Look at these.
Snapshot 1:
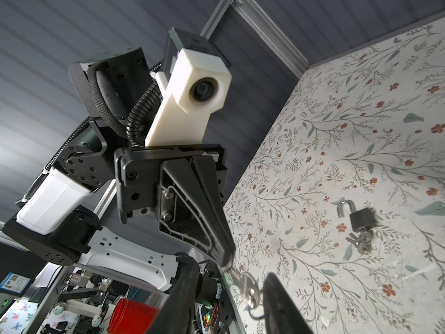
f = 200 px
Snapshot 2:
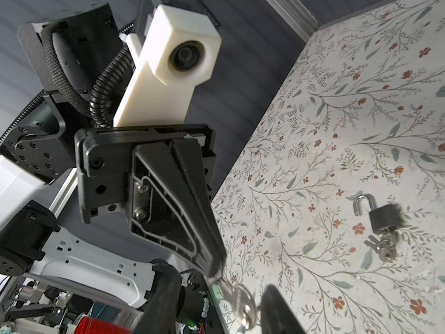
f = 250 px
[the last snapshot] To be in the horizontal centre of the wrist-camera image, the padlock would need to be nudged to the left.
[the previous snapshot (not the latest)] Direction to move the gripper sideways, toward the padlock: right.
